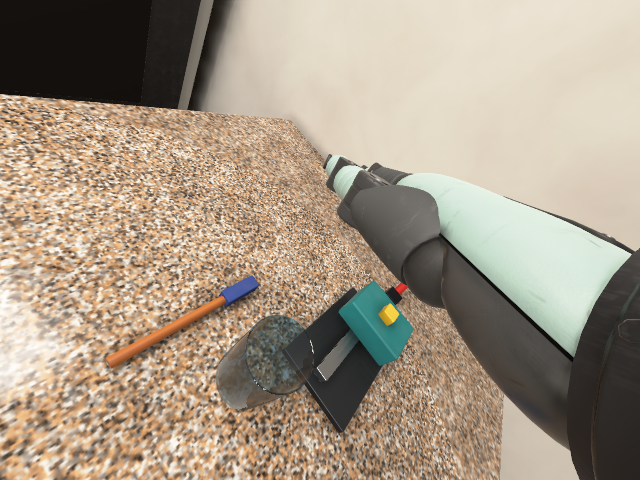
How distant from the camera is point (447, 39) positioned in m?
0.688

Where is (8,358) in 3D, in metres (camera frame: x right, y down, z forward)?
(-0.357, 0.136, 0.296)

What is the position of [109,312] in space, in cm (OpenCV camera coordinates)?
(-30.2, 10.4, 37.1)

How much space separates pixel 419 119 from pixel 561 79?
0.316 metres

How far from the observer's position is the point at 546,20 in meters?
0.578

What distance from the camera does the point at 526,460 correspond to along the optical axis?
0.907 m

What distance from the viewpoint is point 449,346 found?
0.767 metres

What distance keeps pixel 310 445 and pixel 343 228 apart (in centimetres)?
55.1

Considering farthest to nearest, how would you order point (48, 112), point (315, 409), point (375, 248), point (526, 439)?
1. point (526, 439)
2. point (48, 112)
3. point (315, 409)
4. point (375, 248)

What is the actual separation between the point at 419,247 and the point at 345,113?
95.1 cm

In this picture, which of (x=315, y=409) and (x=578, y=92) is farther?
(x=578, y=92)

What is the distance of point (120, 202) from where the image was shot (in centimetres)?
47.1

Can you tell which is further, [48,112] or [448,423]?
[448,423]

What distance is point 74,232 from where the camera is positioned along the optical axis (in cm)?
40.4

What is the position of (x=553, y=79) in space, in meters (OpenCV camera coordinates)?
(0.541, -0.372, 0.598)

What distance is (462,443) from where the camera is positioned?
58.5cm

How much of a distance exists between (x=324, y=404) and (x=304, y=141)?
0.881 metres

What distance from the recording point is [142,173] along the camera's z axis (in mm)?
531

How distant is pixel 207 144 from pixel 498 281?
77.0cm

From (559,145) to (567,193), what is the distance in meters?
0.120

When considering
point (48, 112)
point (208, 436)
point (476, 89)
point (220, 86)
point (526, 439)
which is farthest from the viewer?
point (220, 86)

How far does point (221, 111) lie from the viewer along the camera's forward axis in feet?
4.198

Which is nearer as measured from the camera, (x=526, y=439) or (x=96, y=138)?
(x=96, y=138)
